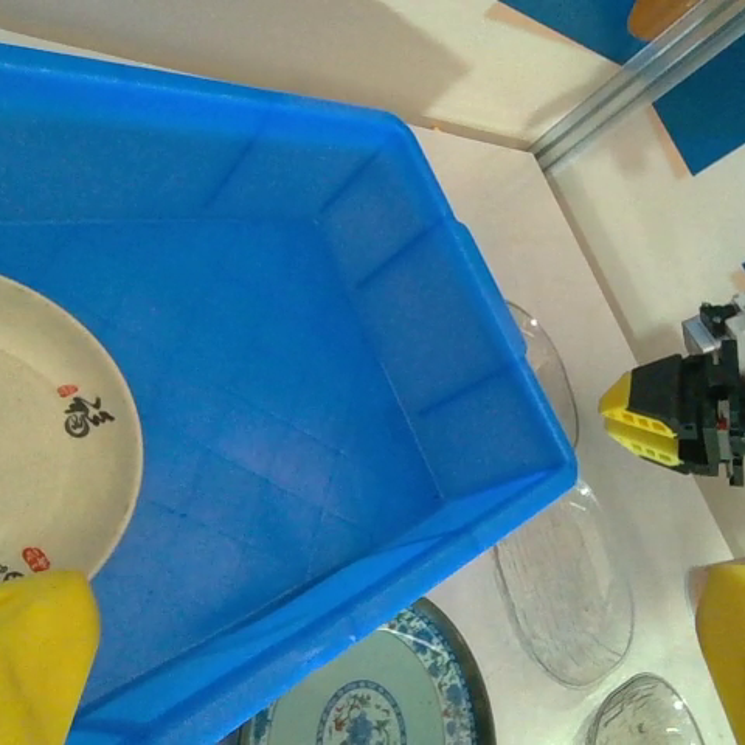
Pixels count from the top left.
Question: To slide the plate at pixel 17,446 toward the centre of the photo, which side of it should I push, left or right?
Answer: left

Question: After flipping this image so left swaps with right, is the plate at pixel 17,446 on the left or right?
Answer: right

